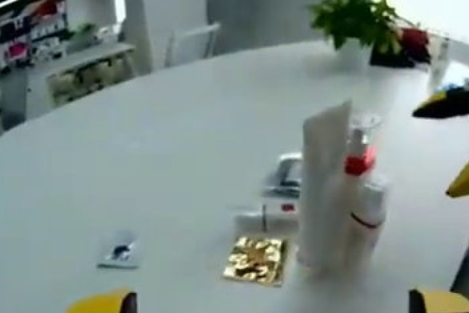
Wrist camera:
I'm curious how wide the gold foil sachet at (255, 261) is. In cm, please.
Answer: 6
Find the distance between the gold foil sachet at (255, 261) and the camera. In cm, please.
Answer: 31
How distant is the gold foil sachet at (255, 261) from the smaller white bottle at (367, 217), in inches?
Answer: 5
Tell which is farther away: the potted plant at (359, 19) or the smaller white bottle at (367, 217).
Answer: potted plant
